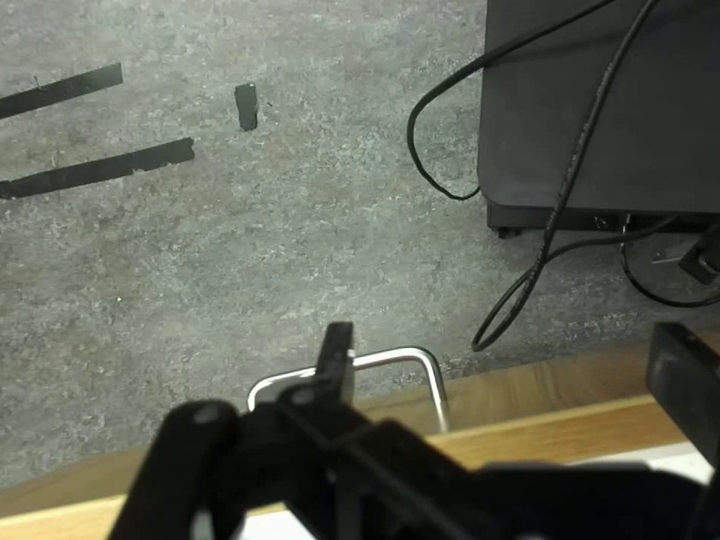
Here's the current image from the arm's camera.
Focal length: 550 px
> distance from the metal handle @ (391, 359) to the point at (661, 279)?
31.1 inches
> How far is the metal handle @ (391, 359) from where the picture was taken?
11.4 inches
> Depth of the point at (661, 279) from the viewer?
35.6 inches
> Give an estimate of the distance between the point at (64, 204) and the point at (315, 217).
23.7 inches
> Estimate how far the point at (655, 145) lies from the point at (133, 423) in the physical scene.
47.7 inches
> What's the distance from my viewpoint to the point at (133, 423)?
48.2 inches
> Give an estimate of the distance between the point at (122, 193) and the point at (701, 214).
47.0 inches
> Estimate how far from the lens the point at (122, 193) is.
48.7 inches
